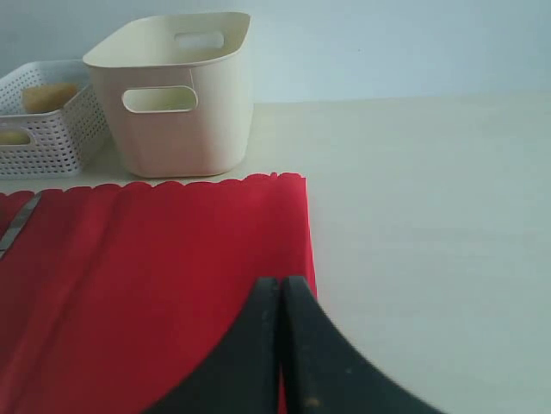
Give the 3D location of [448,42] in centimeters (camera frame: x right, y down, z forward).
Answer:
(25.7, -21.7, 63.1)

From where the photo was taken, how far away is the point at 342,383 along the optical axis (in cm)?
6.8

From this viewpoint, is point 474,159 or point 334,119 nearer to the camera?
point 474,159

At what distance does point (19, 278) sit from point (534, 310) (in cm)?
43.8

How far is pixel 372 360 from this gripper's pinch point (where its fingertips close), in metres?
0.215

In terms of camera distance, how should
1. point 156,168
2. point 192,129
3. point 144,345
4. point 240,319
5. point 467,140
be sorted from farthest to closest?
1. point 467,140
2. point 156,168
3. point 192,129
4. point 144,345
5. point 240,319

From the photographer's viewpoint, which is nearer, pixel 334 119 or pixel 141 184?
pixel 141 184

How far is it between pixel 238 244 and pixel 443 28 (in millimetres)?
453

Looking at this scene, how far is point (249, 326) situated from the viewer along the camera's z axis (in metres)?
0.089

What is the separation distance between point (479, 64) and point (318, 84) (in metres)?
0.244

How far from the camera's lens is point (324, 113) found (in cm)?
65.6

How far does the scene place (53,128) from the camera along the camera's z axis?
0.503 m

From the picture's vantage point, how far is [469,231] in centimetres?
41.2

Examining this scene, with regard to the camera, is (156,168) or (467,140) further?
(467,140)

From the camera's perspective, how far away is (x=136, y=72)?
42.8cm

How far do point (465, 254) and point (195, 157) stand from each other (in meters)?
0.303

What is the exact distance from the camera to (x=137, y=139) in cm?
48.4

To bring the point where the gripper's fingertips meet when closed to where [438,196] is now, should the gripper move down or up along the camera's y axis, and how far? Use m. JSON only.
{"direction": "up", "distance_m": 0.027}

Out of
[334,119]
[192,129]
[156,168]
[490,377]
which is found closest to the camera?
[490,377]

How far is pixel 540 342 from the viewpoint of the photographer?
0.309 meters

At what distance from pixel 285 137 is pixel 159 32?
24.9 cm

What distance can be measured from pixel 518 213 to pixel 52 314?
1.455 ft

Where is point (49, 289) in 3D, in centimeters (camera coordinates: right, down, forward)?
(-19.7, 8.7, 37.7)

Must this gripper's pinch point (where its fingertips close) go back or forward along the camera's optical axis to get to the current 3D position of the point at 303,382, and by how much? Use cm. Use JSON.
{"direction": "back", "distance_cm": 5.1}

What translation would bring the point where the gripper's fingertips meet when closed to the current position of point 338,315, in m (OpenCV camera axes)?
(0.050, 0.066, 0.218)

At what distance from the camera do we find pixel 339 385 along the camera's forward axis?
0.223 ft

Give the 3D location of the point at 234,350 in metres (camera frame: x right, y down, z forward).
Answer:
(-0.007, 0.030, 0.080)
